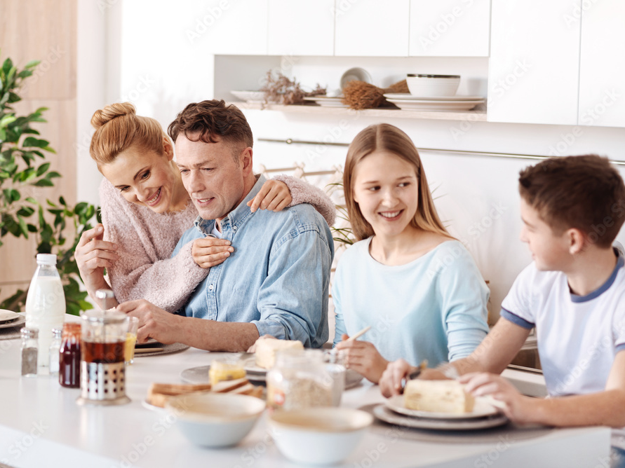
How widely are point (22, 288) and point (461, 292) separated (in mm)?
3168

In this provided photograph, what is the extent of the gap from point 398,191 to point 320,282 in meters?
0.32

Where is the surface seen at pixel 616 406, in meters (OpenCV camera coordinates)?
(0.49, 0.28, 1.33)

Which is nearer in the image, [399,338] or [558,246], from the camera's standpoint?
[558,246]

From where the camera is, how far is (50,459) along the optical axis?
3.96ft

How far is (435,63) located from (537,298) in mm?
1970

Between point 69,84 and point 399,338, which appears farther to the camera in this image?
point 69,84

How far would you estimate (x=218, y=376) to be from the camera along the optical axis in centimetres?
142

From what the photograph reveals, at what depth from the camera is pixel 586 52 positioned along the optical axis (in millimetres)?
2637

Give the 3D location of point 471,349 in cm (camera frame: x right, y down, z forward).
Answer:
(32, 24, 169)

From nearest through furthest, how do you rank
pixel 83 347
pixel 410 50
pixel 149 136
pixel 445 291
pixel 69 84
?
pixel 83 347 < pixel 445 291 < pixel 149 136 < pixel 410 50 < pixel 69 84

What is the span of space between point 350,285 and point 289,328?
18 centimetres

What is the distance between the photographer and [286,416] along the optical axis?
1151mm

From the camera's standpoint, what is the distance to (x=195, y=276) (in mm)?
2093

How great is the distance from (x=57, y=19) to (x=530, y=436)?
150 inches

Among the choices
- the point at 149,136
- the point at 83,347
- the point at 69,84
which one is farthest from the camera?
the point at 69,84

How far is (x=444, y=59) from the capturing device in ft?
11.0

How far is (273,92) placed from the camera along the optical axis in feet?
12.0

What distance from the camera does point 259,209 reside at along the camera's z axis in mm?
2078

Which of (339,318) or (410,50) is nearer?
(339,318)

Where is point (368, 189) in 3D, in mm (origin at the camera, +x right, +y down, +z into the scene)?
(125, -99, 1839)

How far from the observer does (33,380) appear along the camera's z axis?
1.55 meters

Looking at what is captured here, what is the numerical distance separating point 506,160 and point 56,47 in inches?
99.6
